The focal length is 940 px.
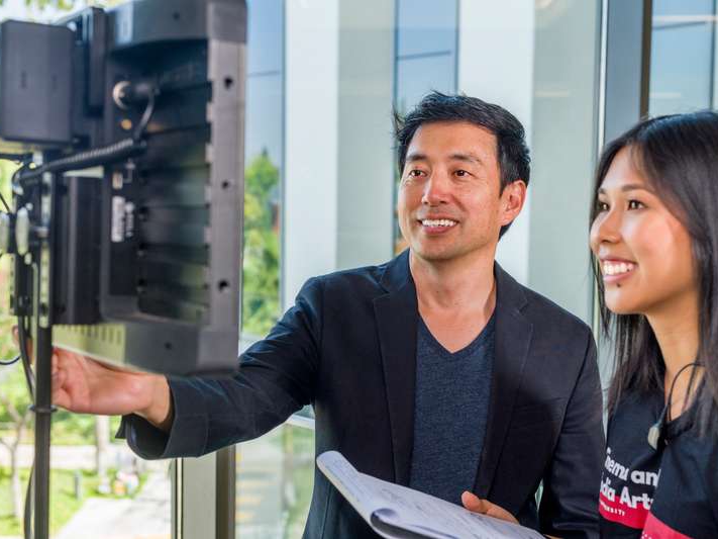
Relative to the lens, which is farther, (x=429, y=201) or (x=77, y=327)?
(x=429, y=201)

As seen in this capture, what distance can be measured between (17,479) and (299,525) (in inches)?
45.7

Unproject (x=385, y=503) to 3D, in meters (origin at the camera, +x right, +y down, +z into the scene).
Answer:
(0.03, 0.28, 1.12)

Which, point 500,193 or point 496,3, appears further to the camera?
point 496,3

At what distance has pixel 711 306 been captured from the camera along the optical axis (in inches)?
45.8

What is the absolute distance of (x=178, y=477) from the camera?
278 cm

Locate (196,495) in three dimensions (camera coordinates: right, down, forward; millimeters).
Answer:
(-482, 667, 2779)

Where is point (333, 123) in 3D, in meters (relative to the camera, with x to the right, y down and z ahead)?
(-0.09, -0.50, 3.20)

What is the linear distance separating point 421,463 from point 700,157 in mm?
777

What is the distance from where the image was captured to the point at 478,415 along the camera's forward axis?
172cm

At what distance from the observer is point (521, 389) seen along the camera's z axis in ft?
5.63

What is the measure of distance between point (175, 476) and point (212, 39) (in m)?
2.16

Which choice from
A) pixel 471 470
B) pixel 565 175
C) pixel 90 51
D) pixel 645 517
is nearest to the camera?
pixel 90 51

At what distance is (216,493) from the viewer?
2775 mm

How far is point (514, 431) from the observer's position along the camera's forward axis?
5.57 ft

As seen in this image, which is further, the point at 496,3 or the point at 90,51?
the point at 496,3

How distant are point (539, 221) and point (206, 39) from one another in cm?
207

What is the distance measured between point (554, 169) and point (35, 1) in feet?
5.86

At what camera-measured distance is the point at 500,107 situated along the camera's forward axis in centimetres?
190

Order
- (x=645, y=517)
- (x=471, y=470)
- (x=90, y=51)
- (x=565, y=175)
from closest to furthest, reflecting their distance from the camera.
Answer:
1. (x=90, y=51)
2. (x=645, y=517)
3. (x=471, y=470)
4. (x=565, y=175)

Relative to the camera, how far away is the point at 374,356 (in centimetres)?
175

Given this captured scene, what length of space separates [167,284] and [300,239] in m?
2.33

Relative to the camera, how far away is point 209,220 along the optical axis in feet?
2.81
